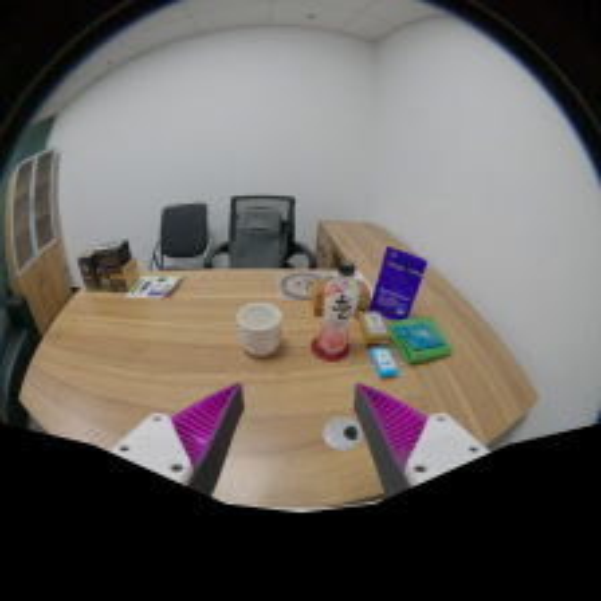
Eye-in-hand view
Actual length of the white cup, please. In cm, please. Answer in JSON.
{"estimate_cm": 11.3}
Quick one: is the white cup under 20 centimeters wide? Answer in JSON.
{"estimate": true}
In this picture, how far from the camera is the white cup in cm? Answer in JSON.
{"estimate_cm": 44.5}
